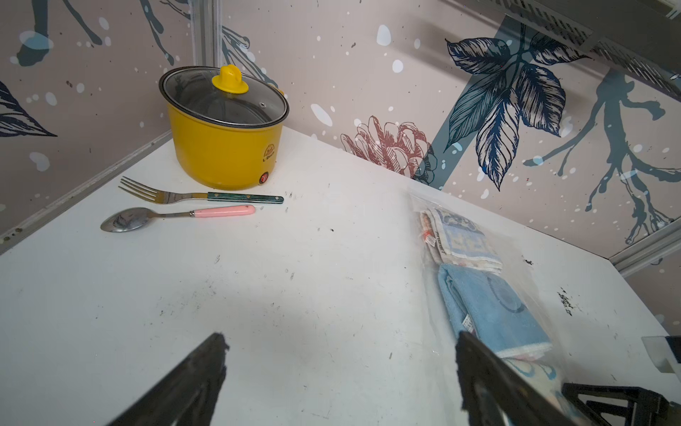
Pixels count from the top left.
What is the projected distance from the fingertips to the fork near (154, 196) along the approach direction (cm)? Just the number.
25.1

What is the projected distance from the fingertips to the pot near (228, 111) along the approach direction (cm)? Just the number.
27.4

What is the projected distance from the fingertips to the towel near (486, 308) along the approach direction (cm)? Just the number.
19.5

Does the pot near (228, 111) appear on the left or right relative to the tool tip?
left

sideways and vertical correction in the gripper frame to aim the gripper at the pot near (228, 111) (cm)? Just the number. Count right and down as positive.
[-14.6, -5.2]

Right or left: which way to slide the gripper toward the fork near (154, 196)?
left

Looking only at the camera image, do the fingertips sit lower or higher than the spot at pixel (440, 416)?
higher

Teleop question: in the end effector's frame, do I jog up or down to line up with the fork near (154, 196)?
down

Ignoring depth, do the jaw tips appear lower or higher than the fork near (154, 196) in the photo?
lower

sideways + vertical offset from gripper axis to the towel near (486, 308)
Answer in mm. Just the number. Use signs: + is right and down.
[+222, +200]

